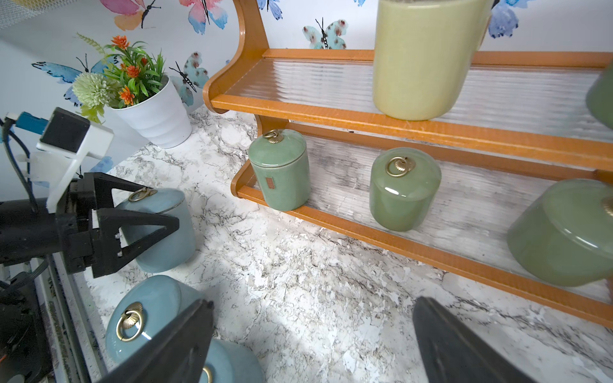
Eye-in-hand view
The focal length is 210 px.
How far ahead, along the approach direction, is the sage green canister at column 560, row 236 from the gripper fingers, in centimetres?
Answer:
9.1 centimetres
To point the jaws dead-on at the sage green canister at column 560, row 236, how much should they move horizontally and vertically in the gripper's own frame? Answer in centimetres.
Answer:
right 22.1 centimetres, down 3.0 centimetres
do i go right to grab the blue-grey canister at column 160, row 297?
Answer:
no
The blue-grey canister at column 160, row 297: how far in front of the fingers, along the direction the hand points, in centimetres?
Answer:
8.5 centimetres
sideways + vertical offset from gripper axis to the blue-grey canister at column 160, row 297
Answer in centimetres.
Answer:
left 15.1 centimetres, down 10.0 centimetres
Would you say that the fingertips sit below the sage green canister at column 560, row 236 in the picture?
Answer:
yes
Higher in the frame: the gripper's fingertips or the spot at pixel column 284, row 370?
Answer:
the gripper's fingertips
